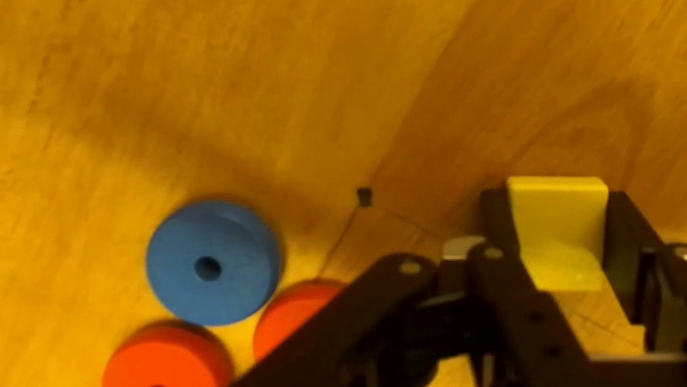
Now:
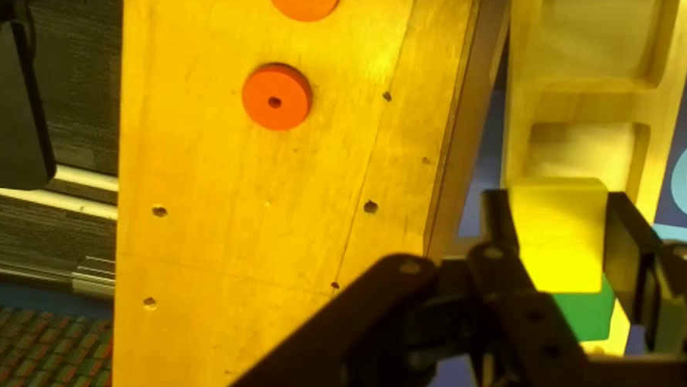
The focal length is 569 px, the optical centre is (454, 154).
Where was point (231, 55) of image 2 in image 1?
out of view
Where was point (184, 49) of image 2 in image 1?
out of view
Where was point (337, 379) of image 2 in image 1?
on the gripper
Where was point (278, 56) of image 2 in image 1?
out of view
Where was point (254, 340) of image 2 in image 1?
out of view
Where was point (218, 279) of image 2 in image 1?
out of view
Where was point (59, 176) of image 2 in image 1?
out of view
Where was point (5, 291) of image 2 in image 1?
out of view
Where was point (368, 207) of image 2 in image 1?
out of view
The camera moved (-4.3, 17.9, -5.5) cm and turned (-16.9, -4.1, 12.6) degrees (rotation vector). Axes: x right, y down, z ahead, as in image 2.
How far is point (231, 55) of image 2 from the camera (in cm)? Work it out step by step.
Same point in image 1: out of view, so can't triangulate
Estimated depth ≈ 31.1 cm
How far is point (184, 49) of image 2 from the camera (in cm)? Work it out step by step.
Same point in image 1: out of view, so can't triangulate
Estimated depth ≈ 30.9 cm
